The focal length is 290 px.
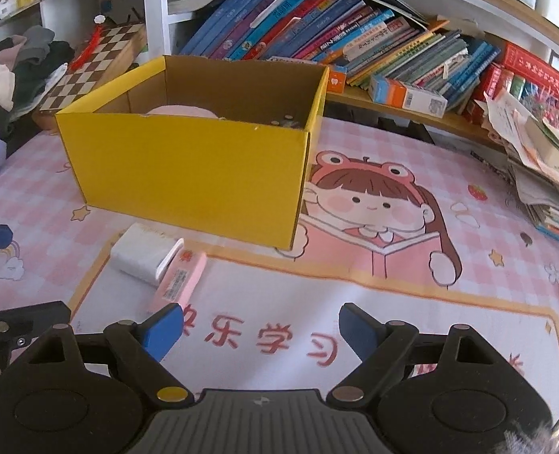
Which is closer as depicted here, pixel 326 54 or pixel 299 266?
pixel 299 266

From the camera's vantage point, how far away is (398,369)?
0.07 m

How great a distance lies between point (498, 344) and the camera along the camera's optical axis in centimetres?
21.0

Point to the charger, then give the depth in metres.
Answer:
[144,256], 0.220 metres

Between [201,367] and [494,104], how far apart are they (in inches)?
23.79

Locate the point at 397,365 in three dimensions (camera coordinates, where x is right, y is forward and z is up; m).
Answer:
(0.031, 0.067, -0.035)

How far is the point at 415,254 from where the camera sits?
28.2cm

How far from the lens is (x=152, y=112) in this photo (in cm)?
31.3

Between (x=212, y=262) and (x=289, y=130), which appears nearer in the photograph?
(x=289, y=130)

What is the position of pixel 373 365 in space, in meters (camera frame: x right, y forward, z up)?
(0.024, 0.067, -0.034)

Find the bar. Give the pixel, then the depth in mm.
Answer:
[180,280], 217 mm

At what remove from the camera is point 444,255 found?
0.934 feet

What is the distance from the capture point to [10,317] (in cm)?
8.9

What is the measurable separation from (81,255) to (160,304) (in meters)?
0.12

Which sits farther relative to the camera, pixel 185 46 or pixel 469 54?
pixel 185 46

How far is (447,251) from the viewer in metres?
0.29

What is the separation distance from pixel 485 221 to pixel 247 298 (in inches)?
12.97

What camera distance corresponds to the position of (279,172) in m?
0.21

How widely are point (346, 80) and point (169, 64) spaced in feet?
1.08
